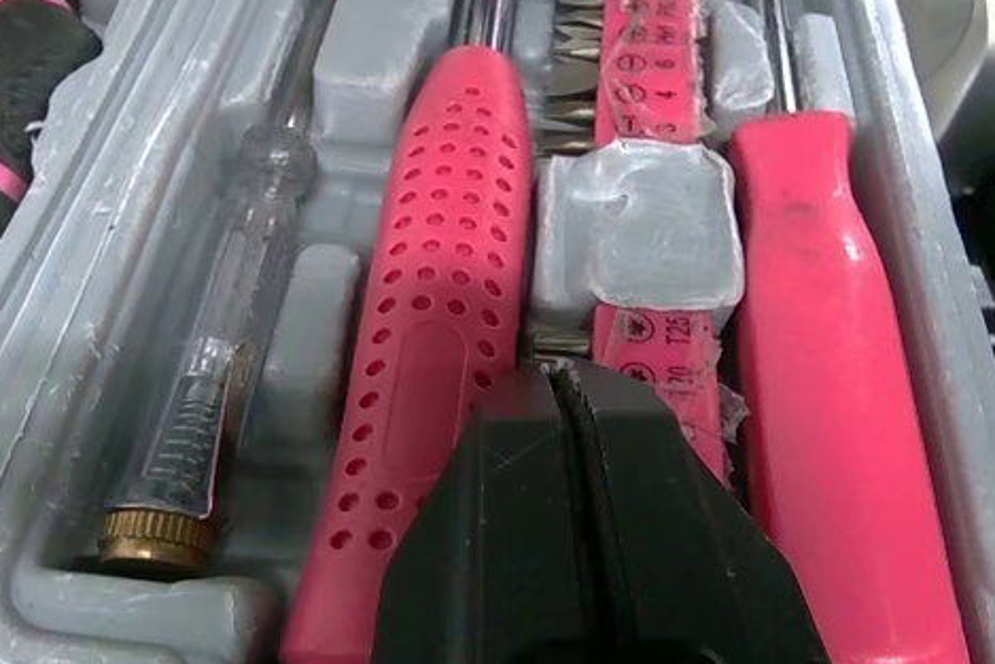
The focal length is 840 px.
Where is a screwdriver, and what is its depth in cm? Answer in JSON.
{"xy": [843, 495], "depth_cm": 9.1}
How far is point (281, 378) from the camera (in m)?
0.108
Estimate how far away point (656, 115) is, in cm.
12.9
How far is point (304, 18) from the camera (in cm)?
14.1
